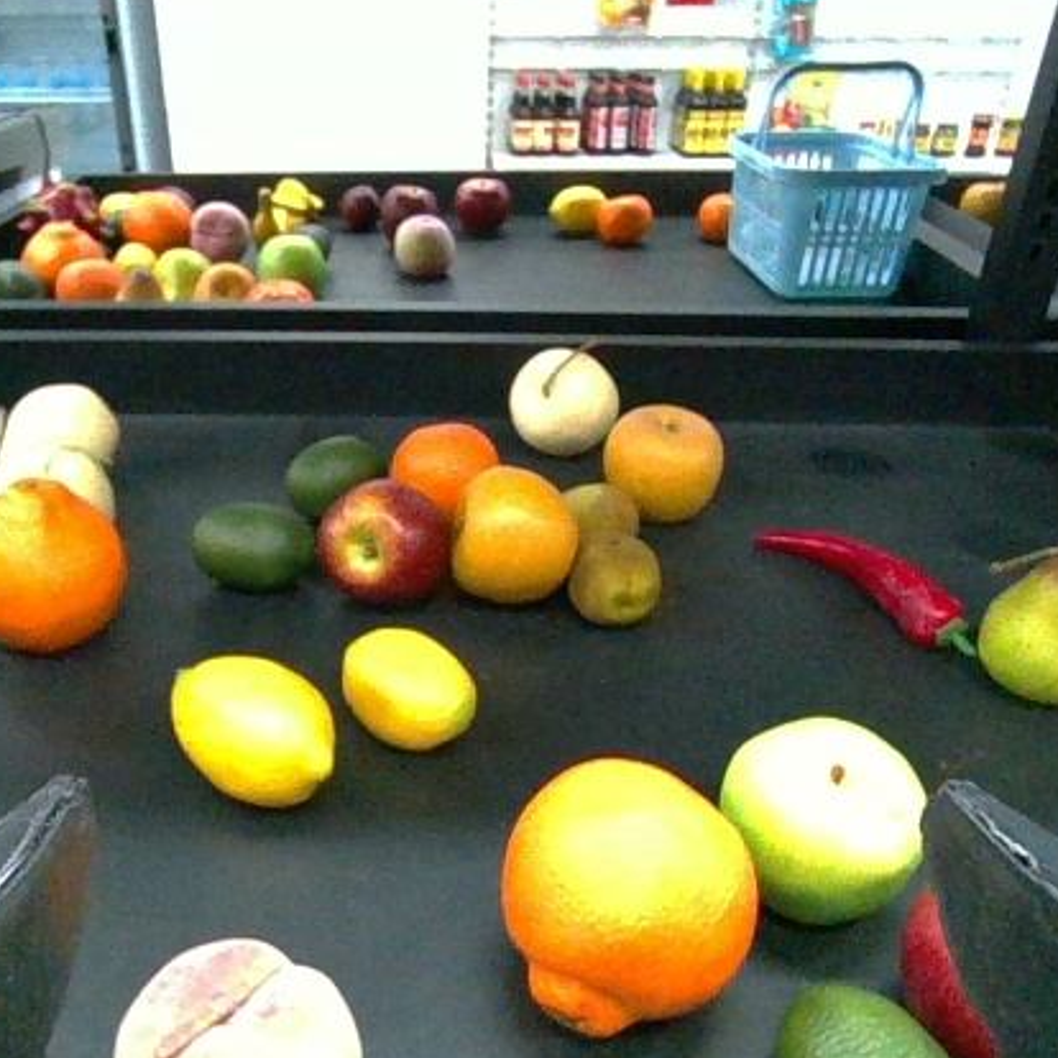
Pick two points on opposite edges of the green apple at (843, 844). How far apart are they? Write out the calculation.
Physical span: about 8.6 cm
Opposite edges: (787, 723), (874, 911)
Span in pixels = sqrt((874 - 787)^2 + (911 - 723)^2) = 207 px
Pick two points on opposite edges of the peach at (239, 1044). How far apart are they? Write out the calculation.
Physical span: about 8.0 cm
Opposite edges: (116, 1040), (361, 1048)
Span in pixels = sqrt((361 - 116)^2 + (1048 - 1040)^2) = 245 px
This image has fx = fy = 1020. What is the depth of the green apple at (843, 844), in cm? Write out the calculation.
Distance from the camera = focal length * physical span / span in pixels = 1020 * 8.6 / 207 = 42.4 cm
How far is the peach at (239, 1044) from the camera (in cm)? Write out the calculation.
Distance from the camera = focal length * physical span / span in pixels = 1020 * 8.0 / 245 = 33.3 cm
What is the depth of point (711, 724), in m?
0.572
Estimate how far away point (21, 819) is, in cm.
8.9
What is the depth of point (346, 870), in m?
0.473
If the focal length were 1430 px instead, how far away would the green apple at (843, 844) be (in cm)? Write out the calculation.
Distance from the camera = focal length * physical span / span in pixels = 1430 * 8.6 / 207 = 59.4 cm
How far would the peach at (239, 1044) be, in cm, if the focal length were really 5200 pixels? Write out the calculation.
Distance from the camera = focal length * physical span / span in pixels = 5200 * 8.0 / 245 = 169.8 cm
